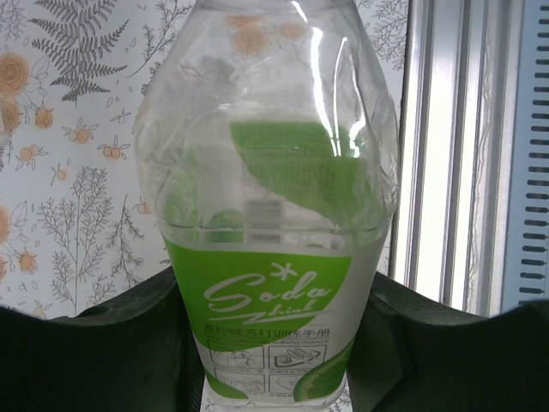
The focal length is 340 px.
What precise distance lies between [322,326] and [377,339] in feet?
0.043

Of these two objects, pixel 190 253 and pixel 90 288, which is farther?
pixel 90 288

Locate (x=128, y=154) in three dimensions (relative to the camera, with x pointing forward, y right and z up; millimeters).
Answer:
(312, -133, 48)

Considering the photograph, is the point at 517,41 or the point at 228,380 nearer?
the point at 228,380

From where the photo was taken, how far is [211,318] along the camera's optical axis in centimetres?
8.2

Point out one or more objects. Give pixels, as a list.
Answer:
- green-labelled soda bottle (271, 172)

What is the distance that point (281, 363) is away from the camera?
0.092 m

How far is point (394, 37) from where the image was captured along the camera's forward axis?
28.9 cm

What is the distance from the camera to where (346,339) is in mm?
90

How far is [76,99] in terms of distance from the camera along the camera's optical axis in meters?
0.318

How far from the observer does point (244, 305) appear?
3.05 inches

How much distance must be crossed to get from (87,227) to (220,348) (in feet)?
0.909

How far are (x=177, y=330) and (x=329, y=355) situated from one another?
42 mm

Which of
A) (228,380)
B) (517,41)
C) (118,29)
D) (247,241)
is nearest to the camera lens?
(247,241)

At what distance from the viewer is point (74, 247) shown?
316 mm

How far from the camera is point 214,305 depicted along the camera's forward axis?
0.079 meters

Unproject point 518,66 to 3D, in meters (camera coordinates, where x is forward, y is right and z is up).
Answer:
(0.278, 0.207, 0.117)

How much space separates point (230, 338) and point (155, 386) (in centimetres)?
2.0
